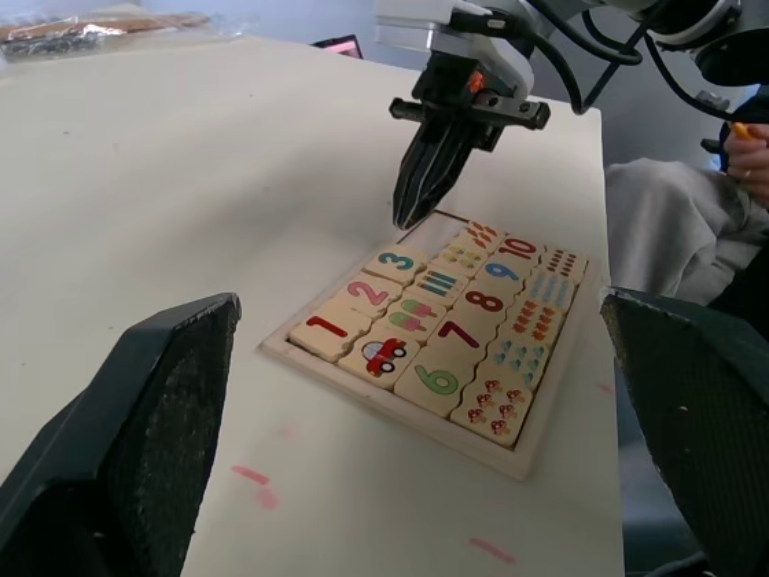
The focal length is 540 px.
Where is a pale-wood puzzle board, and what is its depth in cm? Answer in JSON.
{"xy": [451, 331], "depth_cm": 27.2}
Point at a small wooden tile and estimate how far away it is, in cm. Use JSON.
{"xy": [326, 334], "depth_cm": 25.7}
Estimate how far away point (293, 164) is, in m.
0.433
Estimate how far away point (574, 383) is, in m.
0.257
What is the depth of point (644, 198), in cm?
84.2
